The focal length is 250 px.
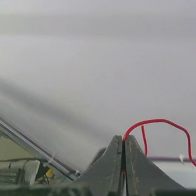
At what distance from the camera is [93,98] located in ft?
2.245

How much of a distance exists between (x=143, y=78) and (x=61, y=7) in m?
0.257

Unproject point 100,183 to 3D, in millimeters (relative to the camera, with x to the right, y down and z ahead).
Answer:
(1, 27, 76)

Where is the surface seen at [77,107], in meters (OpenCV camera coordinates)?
(-0.055, 0.027, 0.705)

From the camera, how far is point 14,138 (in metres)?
0.748

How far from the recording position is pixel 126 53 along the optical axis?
614 mm

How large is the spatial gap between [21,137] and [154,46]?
460mm

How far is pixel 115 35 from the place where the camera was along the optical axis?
0.597 meters

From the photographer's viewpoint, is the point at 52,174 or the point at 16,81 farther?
the point at 52,174

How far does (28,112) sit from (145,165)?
67.6 centimetres

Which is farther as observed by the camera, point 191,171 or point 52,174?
point 52,174

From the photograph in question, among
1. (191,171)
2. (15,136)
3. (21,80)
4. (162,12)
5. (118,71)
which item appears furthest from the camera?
(15,136)

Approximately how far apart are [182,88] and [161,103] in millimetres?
70

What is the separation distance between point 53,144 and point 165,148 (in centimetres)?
34.7

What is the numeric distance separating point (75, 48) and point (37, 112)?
227 mm

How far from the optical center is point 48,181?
2.688 ft

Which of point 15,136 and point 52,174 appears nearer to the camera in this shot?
point 15,136

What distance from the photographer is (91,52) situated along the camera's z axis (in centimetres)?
62.4

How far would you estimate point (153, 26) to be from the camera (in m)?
0.573

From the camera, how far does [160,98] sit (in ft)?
2.168

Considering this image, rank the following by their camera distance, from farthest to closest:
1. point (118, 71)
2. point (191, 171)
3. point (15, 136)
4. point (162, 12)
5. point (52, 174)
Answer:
1. point (52, 174)
2. point (15, 136)
3. point (118, 71)
4. point (162, 12)
5. point (191, 171)

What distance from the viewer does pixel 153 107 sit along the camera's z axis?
676mm

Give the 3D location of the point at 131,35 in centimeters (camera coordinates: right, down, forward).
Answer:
(8.1, -14.9, 59.1)
